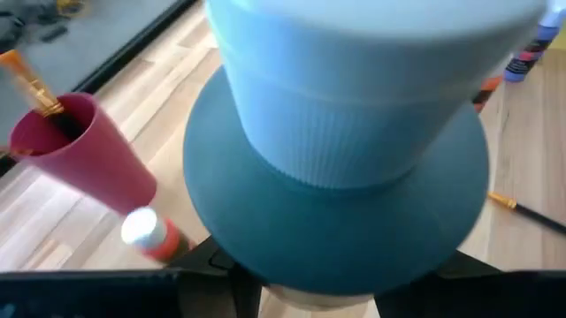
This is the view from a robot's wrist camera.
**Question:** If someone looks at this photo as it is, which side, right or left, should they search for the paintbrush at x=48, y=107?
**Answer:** Left

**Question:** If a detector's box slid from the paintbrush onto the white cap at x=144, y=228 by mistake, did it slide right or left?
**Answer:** Right

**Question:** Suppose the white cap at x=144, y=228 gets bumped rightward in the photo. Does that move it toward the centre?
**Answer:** Yes

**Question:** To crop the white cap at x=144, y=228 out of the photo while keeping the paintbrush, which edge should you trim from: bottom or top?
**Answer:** Bottom

